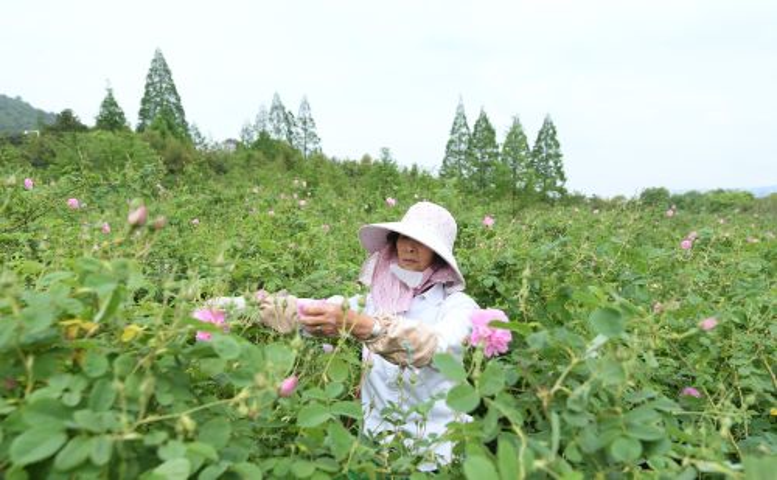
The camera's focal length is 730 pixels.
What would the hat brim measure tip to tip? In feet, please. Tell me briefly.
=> The span of the hat brim along its longest direction is 1.2 feet.
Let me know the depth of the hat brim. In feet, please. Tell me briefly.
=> The range from the camera to the hat brim is 8.6 feet.
